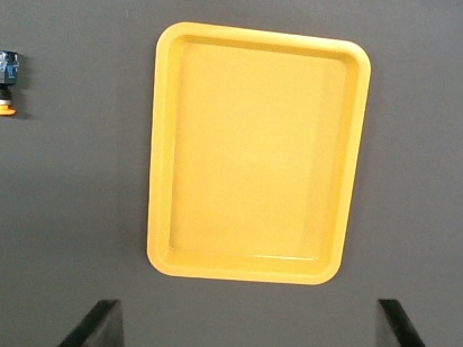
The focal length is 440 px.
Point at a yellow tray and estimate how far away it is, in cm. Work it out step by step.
Pixel: (260, 109)
Opposite edges: (239, 279), (266, 32)
Size in pixels = sqrt((266 - 239)^2 + (279 - 32)^2) = 248 px
Actual size ≈ 33.2 cm
Depth = focal length * actual size / size in pixels = 440 * 33.2 / 248 = 58.9 cm
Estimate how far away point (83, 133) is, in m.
0.569
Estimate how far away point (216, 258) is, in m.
0.615
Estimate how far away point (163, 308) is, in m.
0.636
